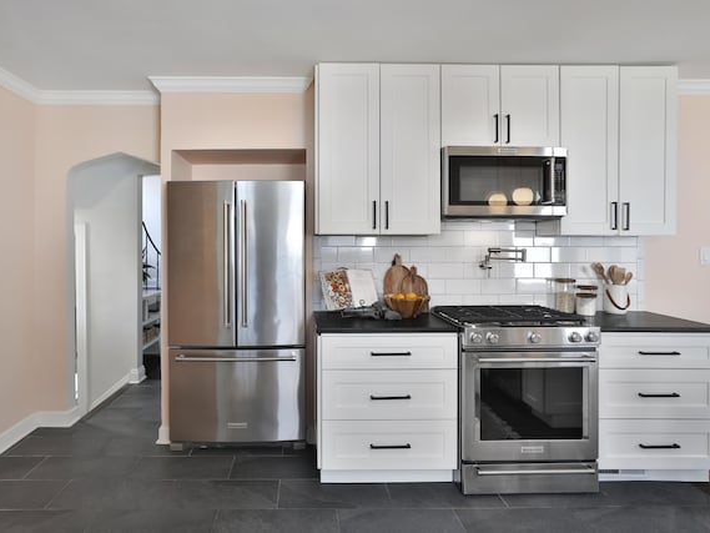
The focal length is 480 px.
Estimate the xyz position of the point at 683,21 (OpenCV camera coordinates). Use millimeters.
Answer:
(1691, -1260, 2468)

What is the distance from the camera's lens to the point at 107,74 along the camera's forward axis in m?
3.14

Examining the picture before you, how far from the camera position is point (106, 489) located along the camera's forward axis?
2.67m

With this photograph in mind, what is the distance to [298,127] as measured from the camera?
3347 mm

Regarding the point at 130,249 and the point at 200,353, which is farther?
the point at 130,249

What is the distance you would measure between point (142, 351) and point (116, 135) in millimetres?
2578

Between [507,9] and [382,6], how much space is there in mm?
612

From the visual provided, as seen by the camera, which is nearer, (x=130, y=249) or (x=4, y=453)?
(x=4, y=453)

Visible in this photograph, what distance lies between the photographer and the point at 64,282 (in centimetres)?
356

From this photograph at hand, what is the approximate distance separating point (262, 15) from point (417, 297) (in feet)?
5.87

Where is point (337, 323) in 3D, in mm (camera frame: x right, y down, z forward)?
(-103, 338, 2808)

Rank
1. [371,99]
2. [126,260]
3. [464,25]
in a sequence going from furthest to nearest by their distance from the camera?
[126,260] > [371,99] > [464,25]

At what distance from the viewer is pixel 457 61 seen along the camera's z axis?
118 inches

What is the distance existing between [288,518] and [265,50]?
2.58 m

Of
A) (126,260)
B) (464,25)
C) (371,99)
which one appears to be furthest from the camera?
(126,260)

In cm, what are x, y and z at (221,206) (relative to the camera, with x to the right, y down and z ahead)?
(-87, -39, 309)

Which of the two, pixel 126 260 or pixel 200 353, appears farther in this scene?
pixel 126 260

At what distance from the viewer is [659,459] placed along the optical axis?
2705 millimetres

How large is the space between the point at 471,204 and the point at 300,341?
1.41 metres

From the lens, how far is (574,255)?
3362mm

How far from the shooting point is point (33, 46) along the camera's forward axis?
8.98 feet

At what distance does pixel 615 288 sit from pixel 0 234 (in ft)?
13.5

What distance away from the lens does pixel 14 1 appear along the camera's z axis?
2.22 meters
